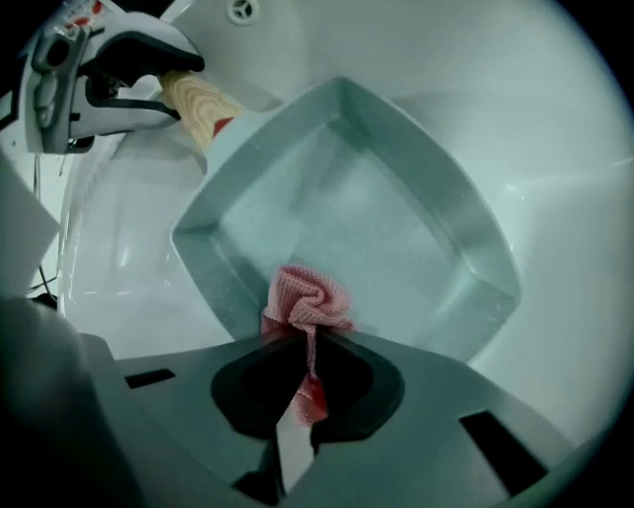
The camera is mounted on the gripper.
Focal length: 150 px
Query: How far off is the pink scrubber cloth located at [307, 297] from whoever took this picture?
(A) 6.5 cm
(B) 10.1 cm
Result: B
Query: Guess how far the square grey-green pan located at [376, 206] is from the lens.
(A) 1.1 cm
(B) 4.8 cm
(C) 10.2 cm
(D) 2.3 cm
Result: C
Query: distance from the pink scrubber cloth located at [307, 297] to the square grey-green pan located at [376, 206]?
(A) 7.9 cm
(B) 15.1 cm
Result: A
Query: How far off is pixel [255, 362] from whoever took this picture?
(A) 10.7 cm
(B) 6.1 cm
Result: B
